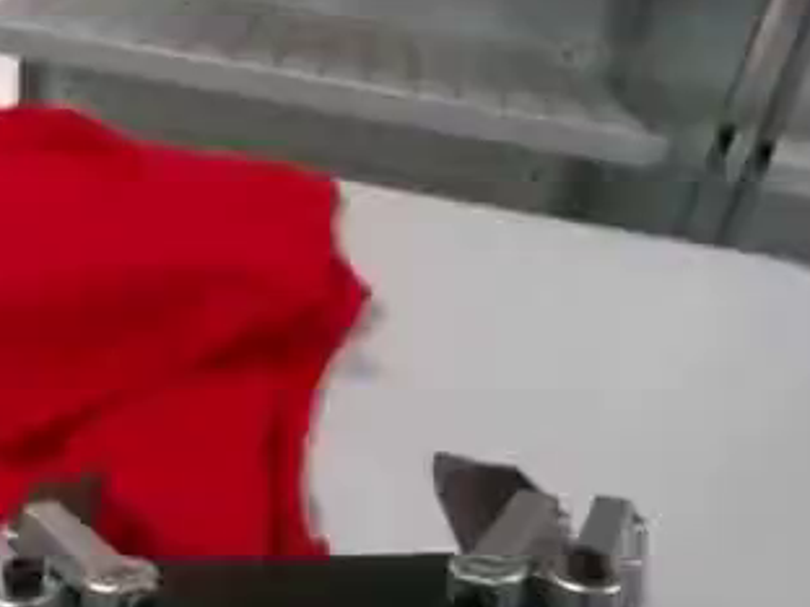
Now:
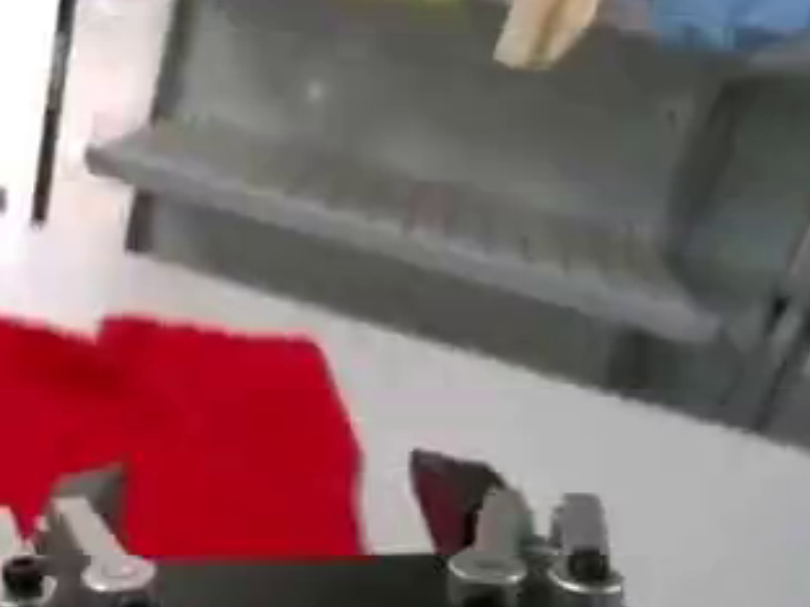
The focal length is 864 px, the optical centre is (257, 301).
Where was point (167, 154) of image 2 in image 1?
[42, 14]
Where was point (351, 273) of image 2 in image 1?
[269, 134]
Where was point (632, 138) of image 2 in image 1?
out of view
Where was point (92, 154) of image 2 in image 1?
out of view
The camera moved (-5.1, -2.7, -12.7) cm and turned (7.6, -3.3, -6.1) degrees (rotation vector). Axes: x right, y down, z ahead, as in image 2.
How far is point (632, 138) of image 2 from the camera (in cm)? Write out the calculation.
Same point in image 1: out of view, so can't triangulate
Depth by eye ≈ 140.9 cm
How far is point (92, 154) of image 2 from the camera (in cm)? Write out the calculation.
Same point in image 1: out of view, so can't triangulate
Depth by eye ≈ 125.4 cm
